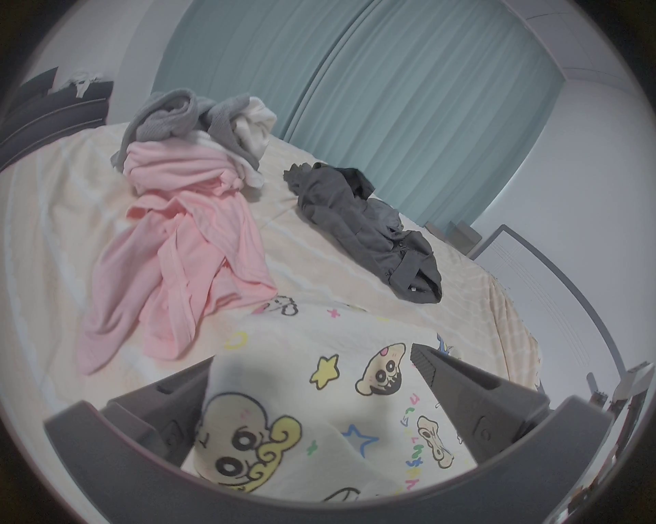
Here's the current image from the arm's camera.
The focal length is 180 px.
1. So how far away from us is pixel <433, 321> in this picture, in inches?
11.7
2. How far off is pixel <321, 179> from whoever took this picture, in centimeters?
29.4
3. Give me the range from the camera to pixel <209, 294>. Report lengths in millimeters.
132
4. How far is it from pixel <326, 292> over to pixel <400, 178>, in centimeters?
132.1
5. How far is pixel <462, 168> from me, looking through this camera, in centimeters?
110.7
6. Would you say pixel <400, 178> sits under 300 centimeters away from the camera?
Yes
